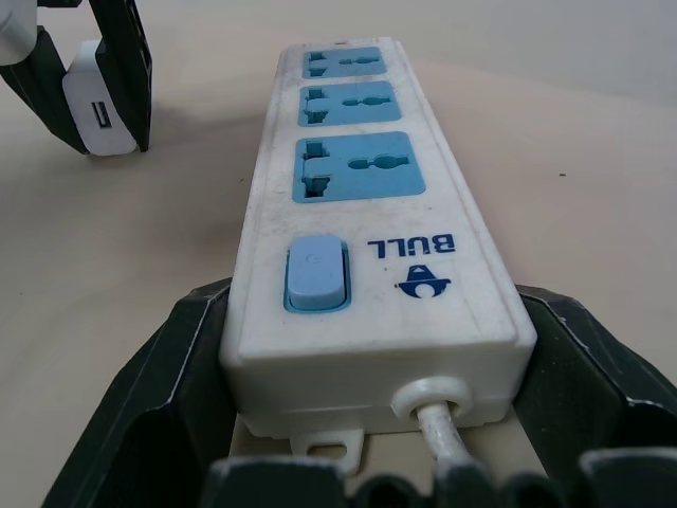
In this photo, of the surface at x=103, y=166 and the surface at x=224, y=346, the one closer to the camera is the surface at x=224, y=346.
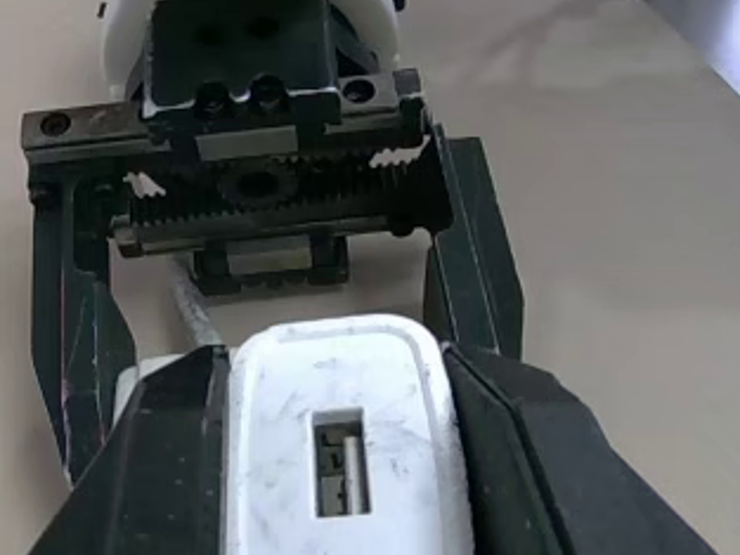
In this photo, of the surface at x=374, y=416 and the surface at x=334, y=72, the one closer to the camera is the surface at x=374, y=416.
